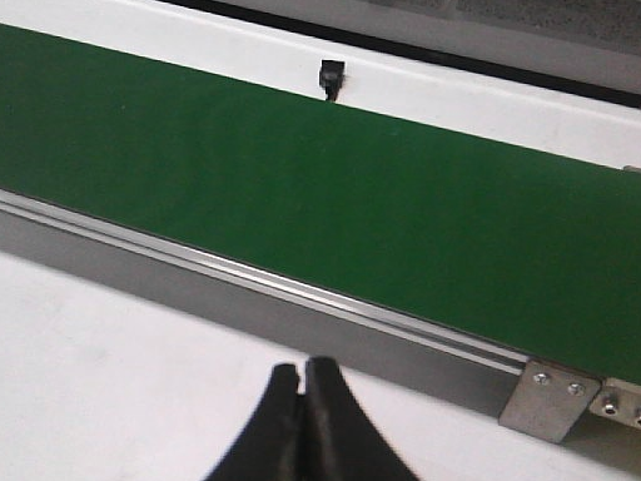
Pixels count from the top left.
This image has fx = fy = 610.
How far does the point at (502, 169) lie from the point of view of this shot?
A) 38 cm
B) 60 cm
C) 24 cm
A

How far is the point at (410, 174) from me, looking through this camera?
A) 80 cm
B) 18 cm
C) 38 cm
D) 172 cm
C

Distance, the point at (184, 172) to the point at (80, 459)?
A) 17 cm
B) 10 cm
A

How far back from the lens is the point at (105, 150)?
A) 26 cm
B) 39 cm
C) 17 cm
B

i need the depth for the point at (209, 400)
A) 12 cm
B) 21 cm
C) 35 cm
C

Does the gap between the lens and the point at (530, 348) exceed 13 cm?
A) No
B) Yes
B

Please estimate how far the point at (105, 150) lies from the point at (209, 400).
A) 11 cm
B) 17 cm
B

